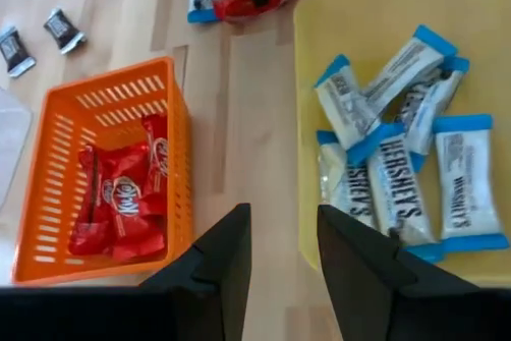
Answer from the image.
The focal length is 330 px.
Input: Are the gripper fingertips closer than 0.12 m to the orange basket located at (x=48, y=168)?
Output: no
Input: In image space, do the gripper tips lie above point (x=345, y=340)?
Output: yes
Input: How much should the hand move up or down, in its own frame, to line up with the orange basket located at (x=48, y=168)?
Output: 0.033 m down
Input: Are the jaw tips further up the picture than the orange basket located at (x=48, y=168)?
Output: no
